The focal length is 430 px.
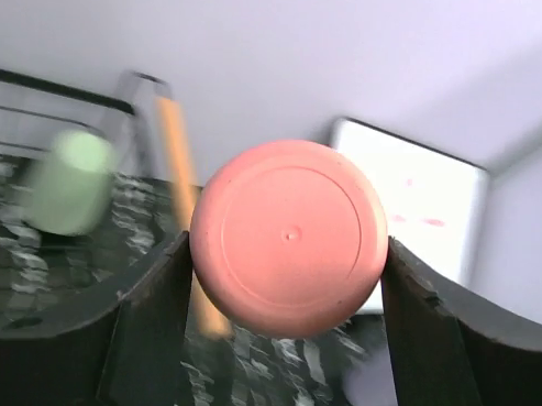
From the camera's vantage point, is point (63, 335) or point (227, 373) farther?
point (227, 373)

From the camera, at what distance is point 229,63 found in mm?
493

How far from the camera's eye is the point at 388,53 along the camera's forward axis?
533 millimetres

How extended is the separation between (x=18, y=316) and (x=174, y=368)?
40.6cm

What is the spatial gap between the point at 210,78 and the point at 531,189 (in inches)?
26.11

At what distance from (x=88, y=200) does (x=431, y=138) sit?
55.1 centimetres

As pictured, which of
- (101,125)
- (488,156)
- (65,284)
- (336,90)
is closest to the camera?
(65,284)

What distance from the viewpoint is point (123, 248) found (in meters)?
0.555

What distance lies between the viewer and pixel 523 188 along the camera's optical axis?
81.6 centimetres

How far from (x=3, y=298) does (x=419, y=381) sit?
46.8 cm

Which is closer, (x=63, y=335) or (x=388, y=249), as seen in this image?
(x=63, y=335)

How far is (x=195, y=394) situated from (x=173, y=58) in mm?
380

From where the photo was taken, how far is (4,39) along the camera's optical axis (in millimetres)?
411

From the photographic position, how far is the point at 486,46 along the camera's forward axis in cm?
56.3

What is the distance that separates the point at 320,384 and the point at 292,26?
47.1 cm

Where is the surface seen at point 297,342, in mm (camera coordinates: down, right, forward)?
(201, 38, 620)

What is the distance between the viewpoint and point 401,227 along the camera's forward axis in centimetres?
72.7

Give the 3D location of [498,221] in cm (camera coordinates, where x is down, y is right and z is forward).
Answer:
(3.8, 46.7, 85.2)

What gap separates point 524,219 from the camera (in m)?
0.809

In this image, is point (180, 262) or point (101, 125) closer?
point (180, 262)

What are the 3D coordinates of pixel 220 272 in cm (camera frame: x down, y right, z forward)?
(1.8, -1.3, 11.4)

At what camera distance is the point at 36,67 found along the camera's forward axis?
1.455 ft

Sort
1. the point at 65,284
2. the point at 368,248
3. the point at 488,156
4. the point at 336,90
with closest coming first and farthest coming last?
the point at 368,248 < the point at 65,284 < the point at 336,90 < the point at 488,156
